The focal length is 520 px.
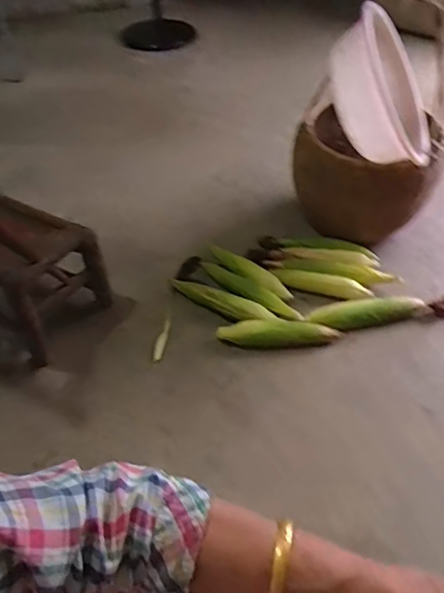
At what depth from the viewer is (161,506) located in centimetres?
33.4

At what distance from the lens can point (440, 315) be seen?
1287 millimetres

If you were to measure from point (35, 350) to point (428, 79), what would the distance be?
3.661 feet

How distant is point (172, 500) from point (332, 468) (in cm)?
84.2

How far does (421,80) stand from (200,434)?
3.081ft

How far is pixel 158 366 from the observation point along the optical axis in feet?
3.988

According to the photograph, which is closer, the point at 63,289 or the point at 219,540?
the point at 219,540

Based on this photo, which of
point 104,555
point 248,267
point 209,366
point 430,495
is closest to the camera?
point 104,555

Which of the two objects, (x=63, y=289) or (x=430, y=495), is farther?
(x=63, y=289)

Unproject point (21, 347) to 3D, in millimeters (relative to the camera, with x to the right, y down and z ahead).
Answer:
(-495, 124, 1274)

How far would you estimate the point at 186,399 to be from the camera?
1171 mm

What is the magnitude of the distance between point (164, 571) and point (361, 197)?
1.130 m

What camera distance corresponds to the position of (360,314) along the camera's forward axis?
1267 millimetres

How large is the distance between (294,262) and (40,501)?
1.166 meters

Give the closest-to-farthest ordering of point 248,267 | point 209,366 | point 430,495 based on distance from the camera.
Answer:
1. point 430,495
2. point 209,366
3. point 248,267

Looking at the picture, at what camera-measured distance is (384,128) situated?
1.061 m

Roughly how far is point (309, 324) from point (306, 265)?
0.211 meters

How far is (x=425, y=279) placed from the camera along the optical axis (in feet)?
4.714

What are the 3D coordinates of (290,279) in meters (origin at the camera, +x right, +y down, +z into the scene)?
(0.180, -0.045, 1.377)

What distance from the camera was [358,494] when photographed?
1.061 meters

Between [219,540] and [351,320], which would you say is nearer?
[219,540]

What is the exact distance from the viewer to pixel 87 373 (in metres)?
1.243

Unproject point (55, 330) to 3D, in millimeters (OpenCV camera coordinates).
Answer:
(-449, 91, 1394)
